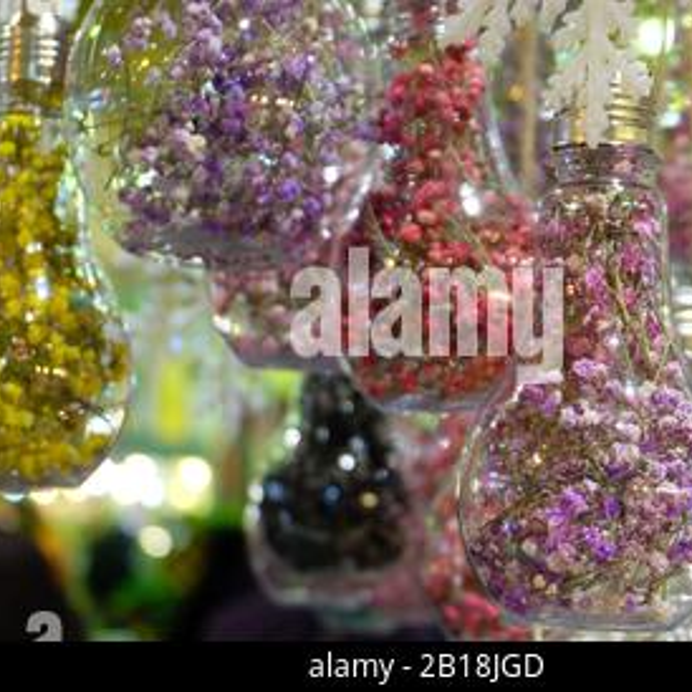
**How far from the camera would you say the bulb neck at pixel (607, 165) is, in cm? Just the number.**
72.4

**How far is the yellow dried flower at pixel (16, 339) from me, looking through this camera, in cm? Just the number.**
79.2

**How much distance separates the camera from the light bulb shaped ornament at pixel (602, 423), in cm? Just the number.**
69.8

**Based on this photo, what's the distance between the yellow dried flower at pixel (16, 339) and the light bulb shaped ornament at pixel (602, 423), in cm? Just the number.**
19.2

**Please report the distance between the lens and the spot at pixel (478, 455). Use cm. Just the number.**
71.9

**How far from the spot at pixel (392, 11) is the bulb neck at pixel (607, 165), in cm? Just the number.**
12.4

